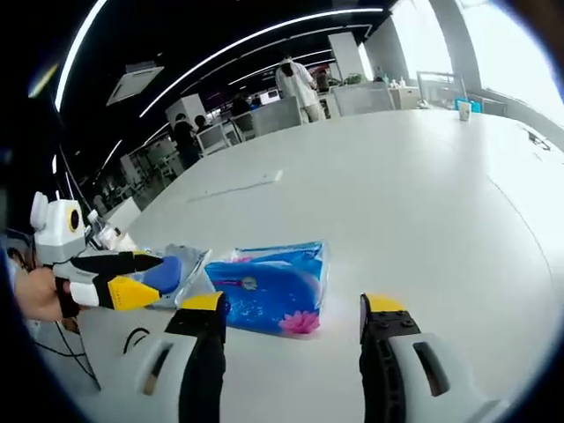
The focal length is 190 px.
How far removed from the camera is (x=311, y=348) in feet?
0.409

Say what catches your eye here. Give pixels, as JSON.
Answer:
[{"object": "black cable", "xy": [129, 337]}]

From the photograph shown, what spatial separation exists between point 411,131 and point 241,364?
62.5cm

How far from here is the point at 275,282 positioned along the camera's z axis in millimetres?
167

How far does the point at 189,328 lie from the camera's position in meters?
0.062

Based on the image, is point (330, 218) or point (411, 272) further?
point (330, 218)

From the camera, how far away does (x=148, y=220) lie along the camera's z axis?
21.18 inches

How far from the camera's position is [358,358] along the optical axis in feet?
0.344

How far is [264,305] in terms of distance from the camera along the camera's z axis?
16.2cm

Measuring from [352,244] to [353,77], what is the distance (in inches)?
138.70

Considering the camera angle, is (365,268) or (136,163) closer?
(365,268)

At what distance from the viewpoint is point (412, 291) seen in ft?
0.429

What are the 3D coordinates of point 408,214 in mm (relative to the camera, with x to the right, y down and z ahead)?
(152, 1, 203)

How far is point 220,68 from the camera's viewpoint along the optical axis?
3653 millimetres

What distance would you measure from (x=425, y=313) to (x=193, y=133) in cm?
391.6

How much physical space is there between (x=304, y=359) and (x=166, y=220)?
0.515 m

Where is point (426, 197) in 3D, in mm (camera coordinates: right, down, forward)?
(195, -23, 211)

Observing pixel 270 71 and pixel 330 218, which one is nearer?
pixel 330 218
